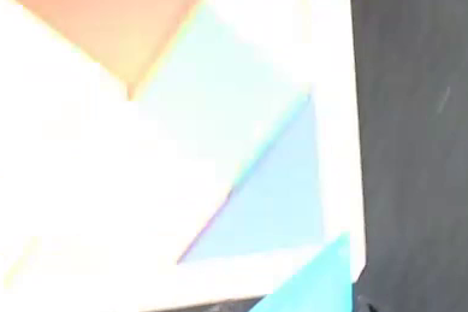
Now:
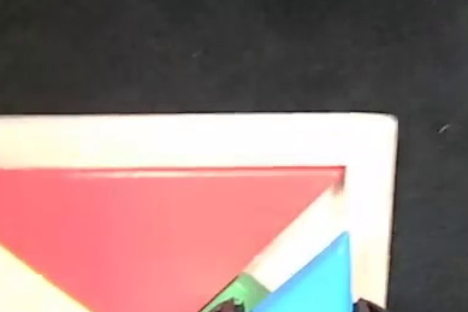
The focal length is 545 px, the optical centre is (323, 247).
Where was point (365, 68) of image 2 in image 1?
out of view
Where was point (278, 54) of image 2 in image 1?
out of view
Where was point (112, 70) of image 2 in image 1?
out of view
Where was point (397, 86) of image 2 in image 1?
out of view
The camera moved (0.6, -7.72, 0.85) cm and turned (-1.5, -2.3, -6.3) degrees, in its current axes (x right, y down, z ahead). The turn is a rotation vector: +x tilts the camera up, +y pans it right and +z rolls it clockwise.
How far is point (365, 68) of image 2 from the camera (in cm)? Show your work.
Match in image 1: out of view, so can't triangulate
Estimated depth: about 12.1 cm
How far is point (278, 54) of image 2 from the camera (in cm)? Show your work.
Match in image 1: out of view, so can't triangulate
Estimated depth: about 11.9 cm
